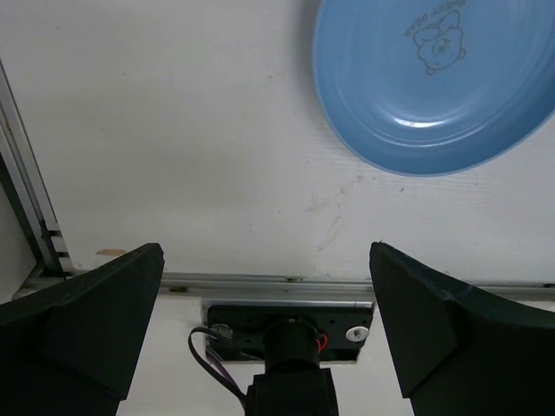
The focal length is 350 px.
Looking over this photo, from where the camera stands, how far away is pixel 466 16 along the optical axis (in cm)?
24.6

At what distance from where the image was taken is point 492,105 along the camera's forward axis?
27.9cm

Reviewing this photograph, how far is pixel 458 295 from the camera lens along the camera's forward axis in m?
0.085

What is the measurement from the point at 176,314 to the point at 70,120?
0.786 ft

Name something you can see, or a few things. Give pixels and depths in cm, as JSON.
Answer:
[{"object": "blue plate", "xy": [435, 82], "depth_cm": 27.0}]

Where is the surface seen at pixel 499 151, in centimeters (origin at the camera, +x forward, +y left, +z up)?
(28.2, -18.0, 4.6)

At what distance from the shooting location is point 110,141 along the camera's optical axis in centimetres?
29.2

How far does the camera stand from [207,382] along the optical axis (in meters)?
0.490

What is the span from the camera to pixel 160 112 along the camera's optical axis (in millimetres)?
280

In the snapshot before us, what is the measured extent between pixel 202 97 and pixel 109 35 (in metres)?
0.076

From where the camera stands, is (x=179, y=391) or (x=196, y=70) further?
(x=179, y=391)

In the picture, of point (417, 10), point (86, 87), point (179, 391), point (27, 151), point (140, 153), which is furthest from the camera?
point (179, 391)

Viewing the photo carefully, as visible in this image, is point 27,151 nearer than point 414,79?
No

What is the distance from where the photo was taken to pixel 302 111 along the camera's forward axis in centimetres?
28.3

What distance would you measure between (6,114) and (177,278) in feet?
0.728

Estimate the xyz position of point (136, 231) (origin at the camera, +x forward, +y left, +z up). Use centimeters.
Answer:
(34.5, 14.0, -2.4)

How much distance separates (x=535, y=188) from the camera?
0.332 metres

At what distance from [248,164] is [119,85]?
11.9 cm
